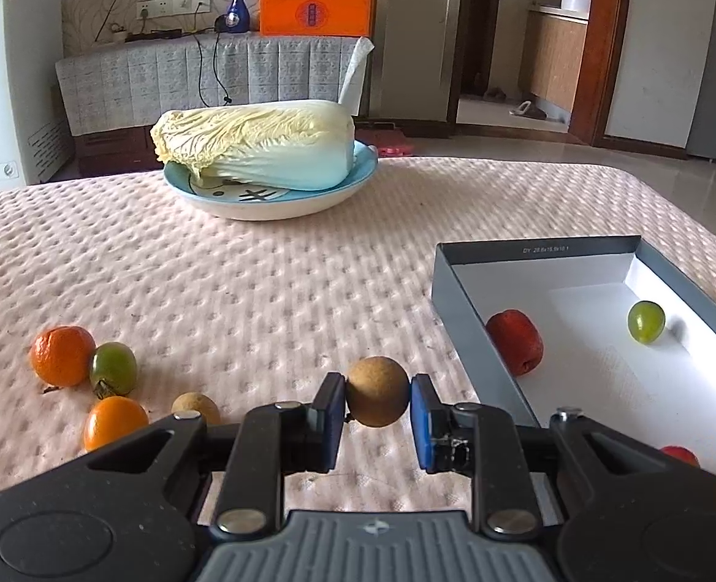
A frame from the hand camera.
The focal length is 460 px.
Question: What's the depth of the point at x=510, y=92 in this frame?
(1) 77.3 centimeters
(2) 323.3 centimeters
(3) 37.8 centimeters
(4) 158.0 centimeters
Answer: (2) 323.3 centimeters

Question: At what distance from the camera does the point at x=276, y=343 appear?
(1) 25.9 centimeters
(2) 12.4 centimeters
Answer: (1) 25.9 centimeters

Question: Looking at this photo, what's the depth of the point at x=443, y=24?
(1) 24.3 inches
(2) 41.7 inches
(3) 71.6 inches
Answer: (3) 71.6 inches

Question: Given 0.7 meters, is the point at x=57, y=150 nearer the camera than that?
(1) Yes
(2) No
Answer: (2) No

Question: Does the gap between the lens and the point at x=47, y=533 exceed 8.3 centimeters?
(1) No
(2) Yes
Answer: (1) No

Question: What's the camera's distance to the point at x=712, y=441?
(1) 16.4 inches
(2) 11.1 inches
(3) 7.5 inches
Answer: (3) 7.5 inches

